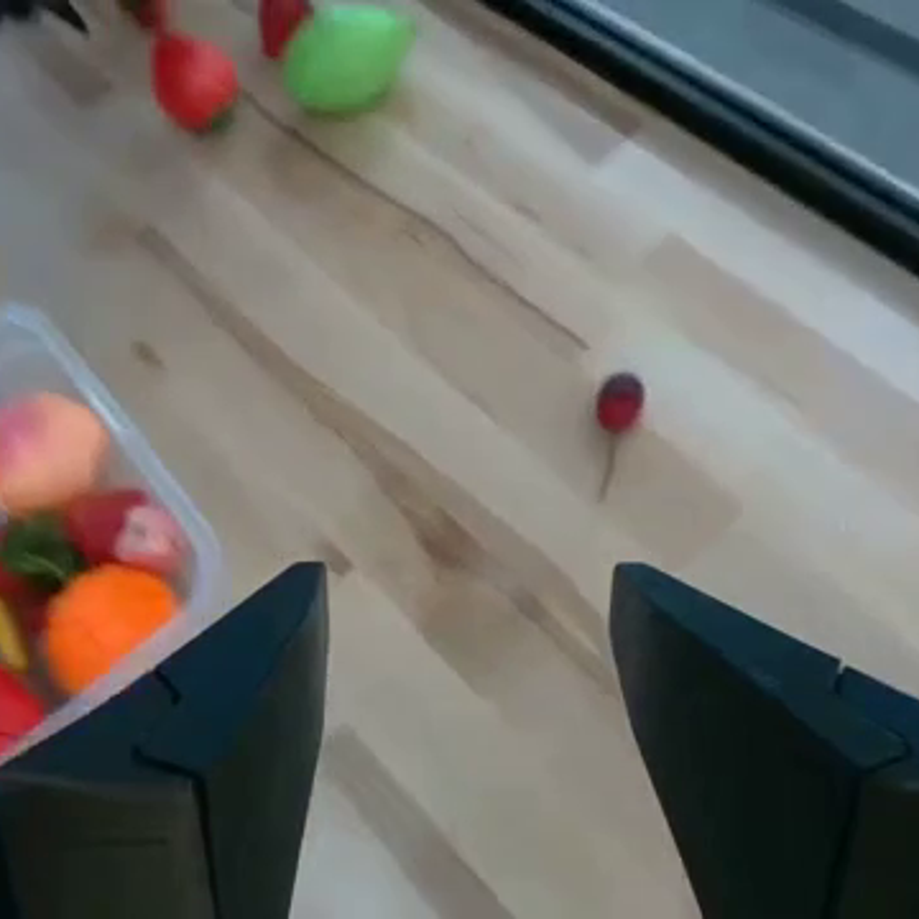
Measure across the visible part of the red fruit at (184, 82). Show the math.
Physical span ≈ 4.3 cm
Edges: (160, 107), (218, 49)
Span in pixels = √((218 − 160)² + (107 − 49)²) = 82 px
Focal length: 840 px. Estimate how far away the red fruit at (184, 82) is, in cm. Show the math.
Depth = focal length × physical span / span in pixels = 840 × 4.3 / 82 = 44.0 cm
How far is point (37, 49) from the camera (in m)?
0.51
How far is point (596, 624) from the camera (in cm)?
32.8
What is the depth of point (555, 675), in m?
0.32
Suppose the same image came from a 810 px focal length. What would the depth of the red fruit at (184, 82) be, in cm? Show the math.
Depth = focal length × physical span / span in pixels = 810 × 4.3 / 82 = 42.5 cm
